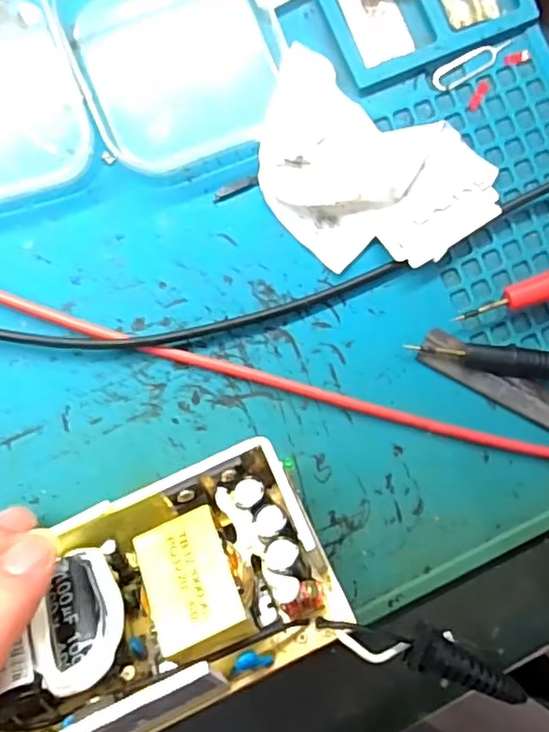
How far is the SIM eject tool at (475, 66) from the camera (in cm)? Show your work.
Edges: (429, 83), (510, 43)
Actual size across the view ≈ 3.1 cm
Size in pixels = sqrt((510 - 429)^2 + (83 - 43)^2) = 90 px
Focal length ≈ 620 px
Distance from the camera = focal length * actual size / size in pixels = 620 * 3.1 / 90 = 21.4 cm
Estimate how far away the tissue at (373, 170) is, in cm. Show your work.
Edges: (273, 91), (498, 214)
Actual size across the view ≈ 8.5 cm
Size in pixels = sqrt((498 - 273)^2 + (214 - 91)^2) = 256 px
Distance from the camera = focal length * actual size / size in pixels = 620 * 8.5 / 256 = 20.6 cm
